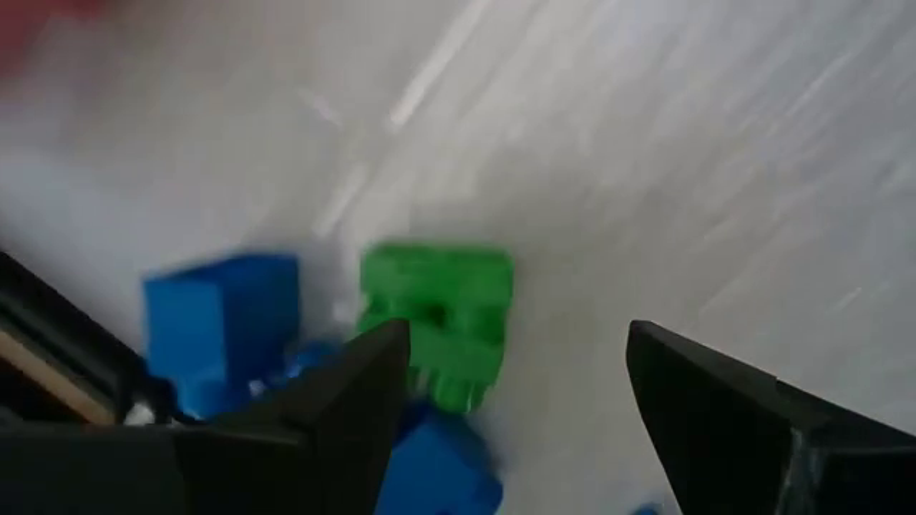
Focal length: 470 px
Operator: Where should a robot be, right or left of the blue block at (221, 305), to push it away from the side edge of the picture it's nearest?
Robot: left
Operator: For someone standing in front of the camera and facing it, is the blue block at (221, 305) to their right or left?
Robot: right
